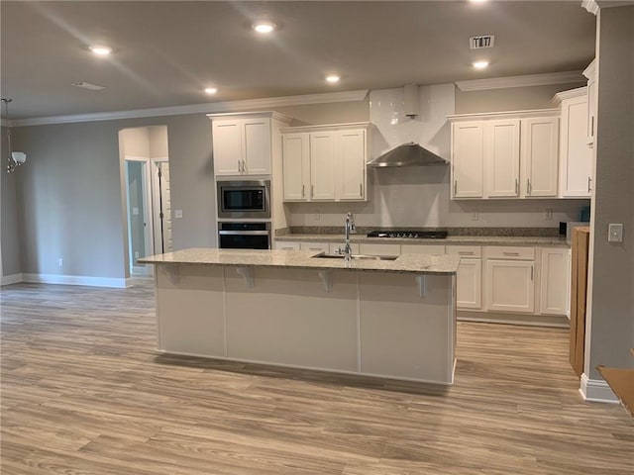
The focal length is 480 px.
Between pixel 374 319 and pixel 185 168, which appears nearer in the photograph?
pixel 374 319

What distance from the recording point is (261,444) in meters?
2.77

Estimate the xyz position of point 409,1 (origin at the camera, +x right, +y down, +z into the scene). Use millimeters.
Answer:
(607, -1548, 3137)

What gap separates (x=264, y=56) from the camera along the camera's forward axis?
4375mm

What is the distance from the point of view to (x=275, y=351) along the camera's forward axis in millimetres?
4008

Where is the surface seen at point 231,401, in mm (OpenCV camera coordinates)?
(-602, 1152, 3363)

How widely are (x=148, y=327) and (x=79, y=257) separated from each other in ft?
10.8

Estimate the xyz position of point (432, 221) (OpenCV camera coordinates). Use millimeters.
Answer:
(1428, -202, 5922)

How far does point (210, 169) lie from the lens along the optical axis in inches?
271

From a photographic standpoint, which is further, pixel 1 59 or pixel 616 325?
pixel 1 59

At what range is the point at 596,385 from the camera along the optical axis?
10.7 feet

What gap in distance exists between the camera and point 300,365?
394 centimetres

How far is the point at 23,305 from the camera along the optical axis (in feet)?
21.3

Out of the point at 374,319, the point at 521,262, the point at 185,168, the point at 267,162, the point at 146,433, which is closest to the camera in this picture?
the point at 146,433

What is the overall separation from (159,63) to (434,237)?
342 cm

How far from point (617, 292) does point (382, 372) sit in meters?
1.71

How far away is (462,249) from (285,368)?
242 centimetres

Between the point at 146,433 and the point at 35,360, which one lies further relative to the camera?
the point at 35,360

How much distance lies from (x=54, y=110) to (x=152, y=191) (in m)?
2.08

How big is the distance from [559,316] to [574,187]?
1.35 meters

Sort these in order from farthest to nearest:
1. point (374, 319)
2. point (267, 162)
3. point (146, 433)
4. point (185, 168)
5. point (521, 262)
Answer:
point (185, 168), point (267, 162), point (521, 262), point (374, 319), point (146, 433)

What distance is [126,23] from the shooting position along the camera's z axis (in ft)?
11.3

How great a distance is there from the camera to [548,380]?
12.0ft
